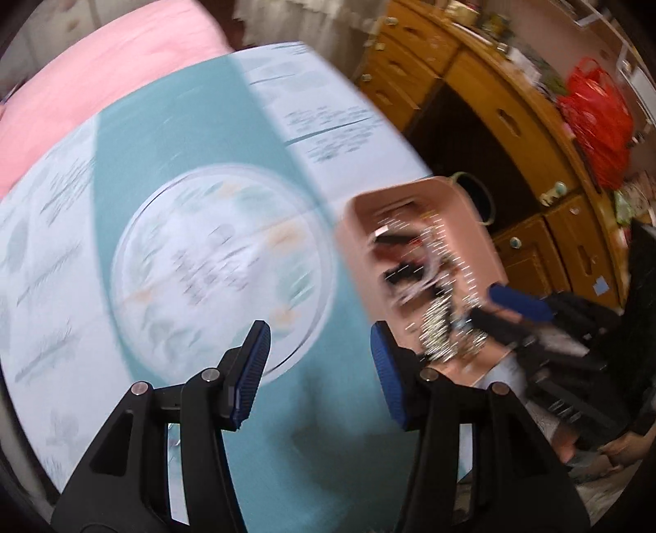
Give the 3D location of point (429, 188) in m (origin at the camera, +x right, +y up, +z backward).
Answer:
(0.102, 0.066, -0.219)

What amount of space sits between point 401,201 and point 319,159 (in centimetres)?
9.3

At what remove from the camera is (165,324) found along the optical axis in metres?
0.176

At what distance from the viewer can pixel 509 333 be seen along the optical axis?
4.71 inches

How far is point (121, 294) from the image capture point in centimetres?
17.4

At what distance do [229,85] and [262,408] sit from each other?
0.369 m

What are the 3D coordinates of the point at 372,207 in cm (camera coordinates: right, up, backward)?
(4.3, 4.4, -21.3)

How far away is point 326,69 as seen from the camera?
0.301 metres

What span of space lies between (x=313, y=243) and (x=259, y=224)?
50 mm

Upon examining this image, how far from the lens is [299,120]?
0.846ft

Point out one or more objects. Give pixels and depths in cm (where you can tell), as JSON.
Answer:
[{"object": "tray", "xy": [463, 201], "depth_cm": 21.2}, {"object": "red bag", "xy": [595, 119]}]

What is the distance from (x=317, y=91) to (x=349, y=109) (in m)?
0.052

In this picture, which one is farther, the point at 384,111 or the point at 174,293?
the point at 384,111

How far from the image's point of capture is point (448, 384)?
0.217 feet

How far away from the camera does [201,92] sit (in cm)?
25.2

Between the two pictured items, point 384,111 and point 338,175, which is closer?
point 338,175

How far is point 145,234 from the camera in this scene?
0.193 metres

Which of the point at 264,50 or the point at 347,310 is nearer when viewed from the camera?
the point at 347,310
